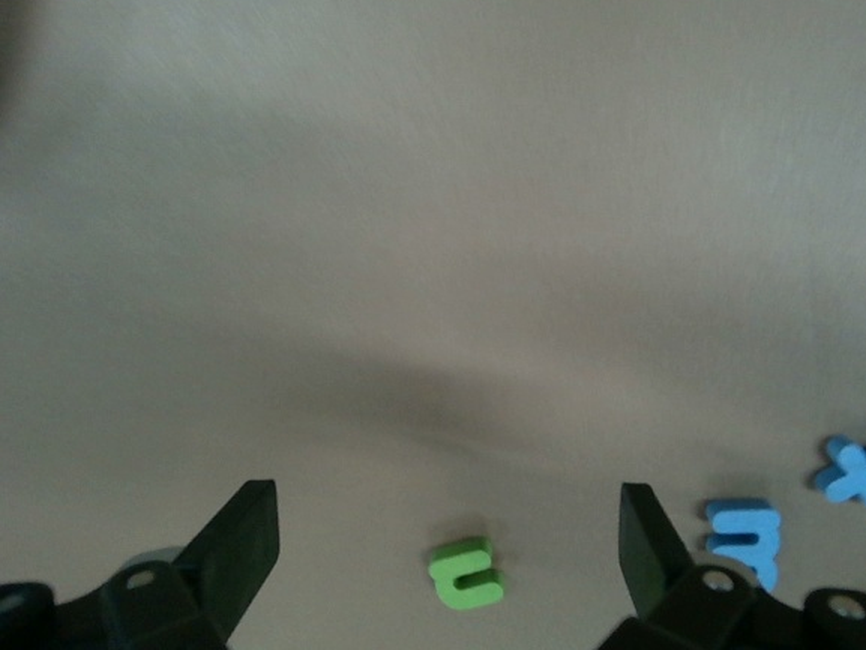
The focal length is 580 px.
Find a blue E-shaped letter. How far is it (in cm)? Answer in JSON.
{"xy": [745, 541], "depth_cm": 21.0}
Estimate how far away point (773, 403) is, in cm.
20.3
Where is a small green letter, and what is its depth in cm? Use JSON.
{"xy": [467, 572], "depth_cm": 21.5}
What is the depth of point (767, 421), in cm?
20.5
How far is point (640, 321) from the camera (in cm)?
19.9
